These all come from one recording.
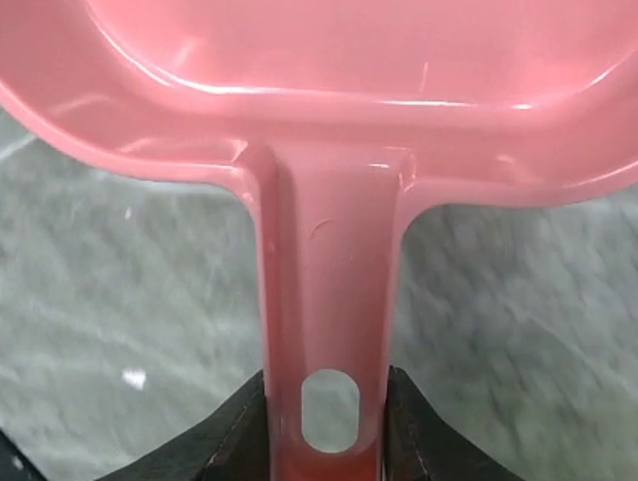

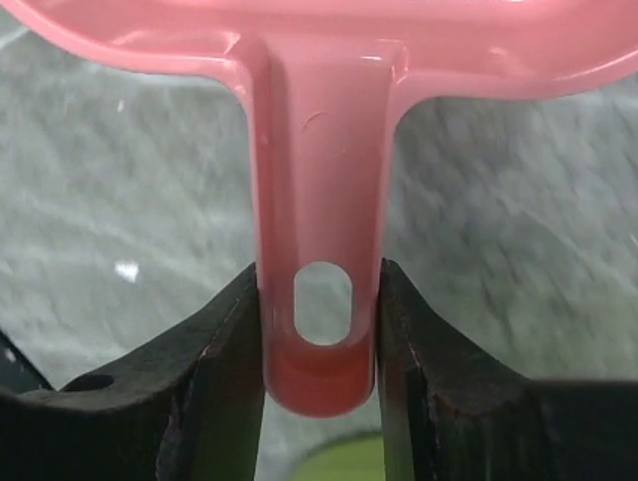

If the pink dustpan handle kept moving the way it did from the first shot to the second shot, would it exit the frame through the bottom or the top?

the top

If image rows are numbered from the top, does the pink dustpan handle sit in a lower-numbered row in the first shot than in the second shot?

no

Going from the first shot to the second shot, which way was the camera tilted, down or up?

down

